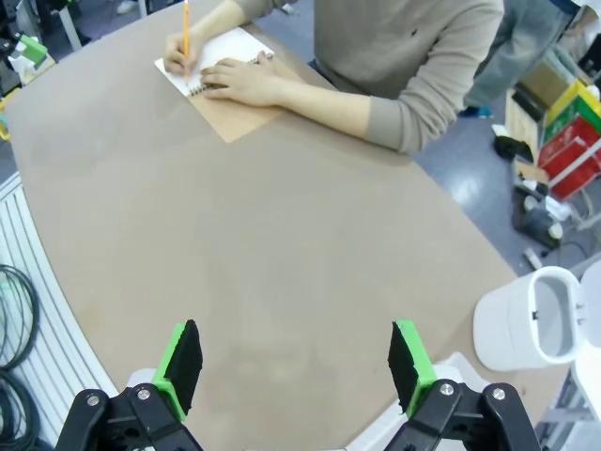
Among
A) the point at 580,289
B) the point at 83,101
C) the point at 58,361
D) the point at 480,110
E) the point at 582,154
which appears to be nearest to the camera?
the point at 580,289

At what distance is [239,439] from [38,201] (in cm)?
49.9

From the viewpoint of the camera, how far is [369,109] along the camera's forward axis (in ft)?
1.76

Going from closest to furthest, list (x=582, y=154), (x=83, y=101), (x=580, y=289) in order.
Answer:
1. (x=580, y=289)
2. (x=83, y=101)
3. (x=582, y=154)

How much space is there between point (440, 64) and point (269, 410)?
591 mm

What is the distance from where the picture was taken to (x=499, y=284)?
1.684 feet

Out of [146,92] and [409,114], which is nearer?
[409,114]

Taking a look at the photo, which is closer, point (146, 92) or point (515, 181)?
point (146, 92)

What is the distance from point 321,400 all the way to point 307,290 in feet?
0.50

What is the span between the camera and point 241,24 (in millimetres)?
677

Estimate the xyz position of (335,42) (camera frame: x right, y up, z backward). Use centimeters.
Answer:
(7.7, 42.6, -67.9)

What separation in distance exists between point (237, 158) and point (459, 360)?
1.454 feet

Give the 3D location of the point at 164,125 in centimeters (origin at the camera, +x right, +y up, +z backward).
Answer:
(-23.9, 19.0, -54.7)

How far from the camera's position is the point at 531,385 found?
448 millimetres

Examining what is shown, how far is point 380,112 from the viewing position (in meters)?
0.53

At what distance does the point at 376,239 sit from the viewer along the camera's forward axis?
51.4 centimetres

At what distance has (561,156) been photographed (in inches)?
64.12

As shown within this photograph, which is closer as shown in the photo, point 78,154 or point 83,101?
point 78,154

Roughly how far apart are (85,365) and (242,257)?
372 mm

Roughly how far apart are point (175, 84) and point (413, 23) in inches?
17.90

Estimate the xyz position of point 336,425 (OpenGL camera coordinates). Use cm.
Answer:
(4.7, -25.2, -40.2)

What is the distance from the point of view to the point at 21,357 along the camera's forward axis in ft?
1.55

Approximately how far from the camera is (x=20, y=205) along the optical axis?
597 mm
